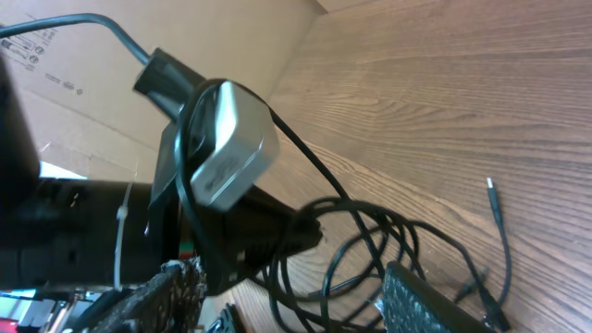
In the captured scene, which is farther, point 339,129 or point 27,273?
point 339,129

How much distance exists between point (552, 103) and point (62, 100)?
0.960 metres

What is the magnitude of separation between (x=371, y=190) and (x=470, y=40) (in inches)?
10.54

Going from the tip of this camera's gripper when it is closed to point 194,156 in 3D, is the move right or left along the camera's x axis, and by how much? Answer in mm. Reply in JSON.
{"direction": "left", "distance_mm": 40}

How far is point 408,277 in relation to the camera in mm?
79

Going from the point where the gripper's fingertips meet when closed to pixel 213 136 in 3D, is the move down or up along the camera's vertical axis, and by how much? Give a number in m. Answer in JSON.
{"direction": "up", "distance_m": 0.046}

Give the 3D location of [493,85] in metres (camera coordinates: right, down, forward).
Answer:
(0.258, -0.102, 0.385)

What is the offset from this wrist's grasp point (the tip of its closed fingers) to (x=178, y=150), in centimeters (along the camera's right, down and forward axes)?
(-4.7, -4.1, 2.8)

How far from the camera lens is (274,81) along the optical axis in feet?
3.125

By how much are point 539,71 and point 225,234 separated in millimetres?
404

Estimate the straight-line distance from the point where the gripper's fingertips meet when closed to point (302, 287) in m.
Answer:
0.423

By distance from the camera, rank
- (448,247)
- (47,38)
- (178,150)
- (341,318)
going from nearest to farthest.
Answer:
(178,150) < (448,247) < (341,318) < (47,38)

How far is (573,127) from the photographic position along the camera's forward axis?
0.982 feet

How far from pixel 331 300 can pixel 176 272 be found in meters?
0.393

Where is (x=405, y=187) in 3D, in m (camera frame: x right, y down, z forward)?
(0.156, 0.031, 0.419)

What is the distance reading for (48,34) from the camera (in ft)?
2.316

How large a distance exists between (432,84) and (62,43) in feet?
2.729

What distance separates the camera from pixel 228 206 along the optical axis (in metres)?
0.143

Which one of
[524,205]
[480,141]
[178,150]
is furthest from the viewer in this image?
[480,141]

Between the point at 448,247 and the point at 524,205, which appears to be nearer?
the point at 524,205

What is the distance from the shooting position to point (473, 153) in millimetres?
366

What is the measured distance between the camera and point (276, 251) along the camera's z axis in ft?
0.638

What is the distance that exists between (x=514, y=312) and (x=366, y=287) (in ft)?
0.542

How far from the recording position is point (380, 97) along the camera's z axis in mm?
544

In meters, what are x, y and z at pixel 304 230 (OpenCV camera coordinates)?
(0.007, 0.043, 0.198)

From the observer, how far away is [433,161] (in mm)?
403

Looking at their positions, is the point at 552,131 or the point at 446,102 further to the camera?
the point at 446,102
